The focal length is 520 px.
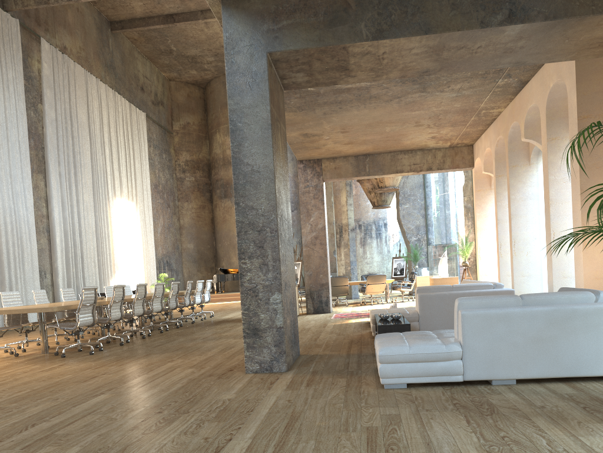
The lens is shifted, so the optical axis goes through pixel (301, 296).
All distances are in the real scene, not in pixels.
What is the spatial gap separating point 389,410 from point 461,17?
12.7 ft

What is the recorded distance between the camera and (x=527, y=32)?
5.14 meters

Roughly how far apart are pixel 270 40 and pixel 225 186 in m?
22.5

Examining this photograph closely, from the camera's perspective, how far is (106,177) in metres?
19.3

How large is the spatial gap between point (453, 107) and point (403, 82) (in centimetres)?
184

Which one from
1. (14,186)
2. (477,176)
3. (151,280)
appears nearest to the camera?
(477,176)

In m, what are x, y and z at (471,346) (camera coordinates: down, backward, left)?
(0.41, -4.22, -1.39)

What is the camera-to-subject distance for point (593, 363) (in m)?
4.12

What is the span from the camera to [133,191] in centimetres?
2151

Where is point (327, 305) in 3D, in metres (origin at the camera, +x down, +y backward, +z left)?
(0.23, -13.01, -0.66)

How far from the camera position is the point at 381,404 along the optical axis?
12.6 ft

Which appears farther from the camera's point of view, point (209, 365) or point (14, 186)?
point (14, 186)

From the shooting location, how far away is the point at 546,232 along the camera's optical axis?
7.87 meters

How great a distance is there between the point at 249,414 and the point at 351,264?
15444mm

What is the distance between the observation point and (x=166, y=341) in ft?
29.1

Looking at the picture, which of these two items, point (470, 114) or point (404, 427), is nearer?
point (404, 427)

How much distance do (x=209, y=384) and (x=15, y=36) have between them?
14431 millimetres

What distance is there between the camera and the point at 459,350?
423cm

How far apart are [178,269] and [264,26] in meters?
22.5

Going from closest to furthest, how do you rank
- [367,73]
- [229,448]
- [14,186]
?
[229,448] → [367,73] → [14,186]

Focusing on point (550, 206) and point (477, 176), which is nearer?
point (550, 206)

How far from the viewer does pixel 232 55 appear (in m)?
5.29

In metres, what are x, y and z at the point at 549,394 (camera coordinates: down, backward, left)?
(0.72, -3.82, -1.83)
